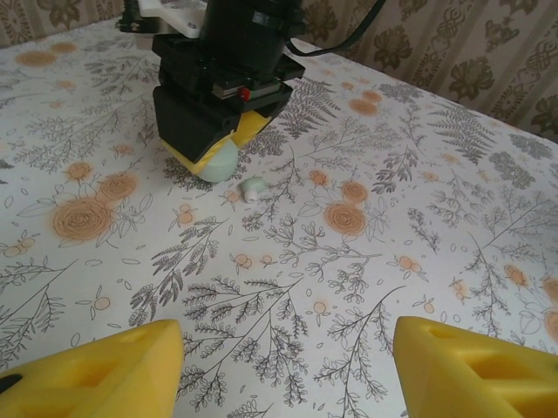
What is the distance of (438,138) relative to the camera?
0.446 metres

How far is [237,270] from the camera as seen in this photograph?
258 mm

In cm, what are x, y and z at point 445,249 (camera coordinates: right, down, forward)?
(15.1, 3.7, 31.2)

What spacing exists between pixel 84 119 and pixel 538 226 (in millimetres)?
487

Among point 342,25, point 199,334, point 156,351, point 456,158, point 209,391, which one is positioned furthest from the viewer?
point 342,25

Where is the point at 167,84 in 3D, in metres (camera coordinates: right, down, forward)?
(-0.079, -0.087, 0.234)

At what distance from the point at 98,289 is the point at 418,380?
0.713ft

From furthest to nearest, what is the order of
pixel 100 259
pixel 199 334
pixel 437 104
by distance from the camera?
1. pixel 437 104
2. pixel 100 259
3. pixel 199 334

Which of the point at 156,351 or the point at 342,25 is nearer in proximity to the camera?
the point at 156,351

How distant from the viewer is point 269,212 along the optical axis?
30.4 centimetres

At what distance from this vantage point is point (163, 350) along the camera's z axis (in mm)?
81

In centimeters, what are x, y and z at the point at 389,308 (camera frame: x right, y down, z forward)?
(8.2, 7.6, 25.9)

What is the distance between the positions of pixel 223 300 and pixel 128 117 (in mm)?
233

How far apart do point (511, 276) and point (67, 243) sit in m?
0.371

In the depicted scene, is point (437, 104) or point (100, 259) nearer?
point (100, 259)

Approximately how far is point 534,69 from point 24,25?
2.384ft

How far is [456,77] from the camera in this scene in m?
0.563

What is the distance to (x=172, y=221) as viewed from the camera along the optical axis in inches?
10.90

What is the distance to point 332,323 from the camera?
242 millimetres

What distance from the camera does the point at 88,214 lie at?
10.47 inches

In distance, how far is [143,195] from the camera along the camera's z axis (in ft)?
0.949

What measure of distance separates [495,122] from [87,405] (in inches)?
23.48

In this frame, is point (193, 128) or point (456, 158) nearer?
point (193, 128)
